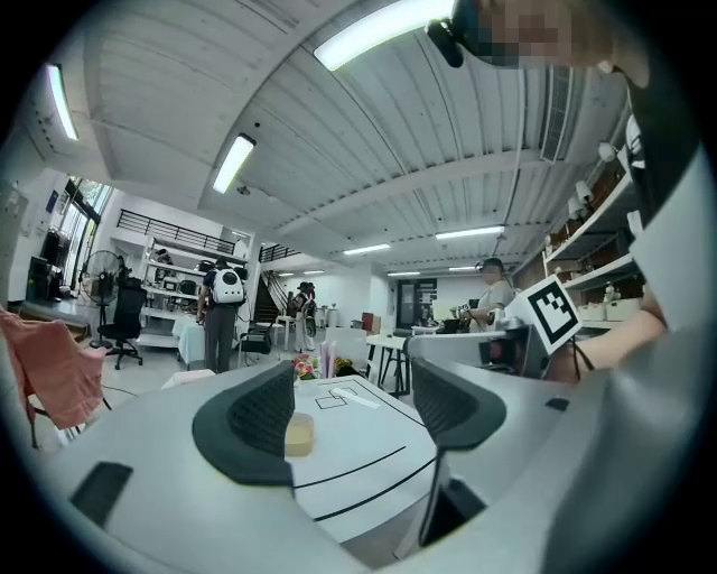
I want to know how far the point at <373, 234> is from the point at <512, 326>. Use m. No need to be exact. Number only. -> 4.0
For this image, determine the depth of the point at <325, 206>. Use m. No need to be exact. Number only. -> 2.8
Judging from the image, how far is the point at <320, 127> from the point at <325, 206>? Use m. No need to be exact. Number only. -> 1.5
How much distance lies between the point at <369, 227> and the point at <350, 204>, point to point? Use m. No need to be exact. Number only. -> 1.0
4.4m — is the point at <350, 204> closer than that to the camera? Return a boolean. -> True
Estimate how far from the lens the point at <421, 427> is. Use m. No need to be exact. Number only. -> 0.4
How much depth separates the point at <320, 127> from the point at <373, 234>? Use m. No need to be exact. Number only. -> 2.5
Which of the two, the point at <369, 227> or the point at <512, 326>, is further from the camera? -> point at <369, 227>
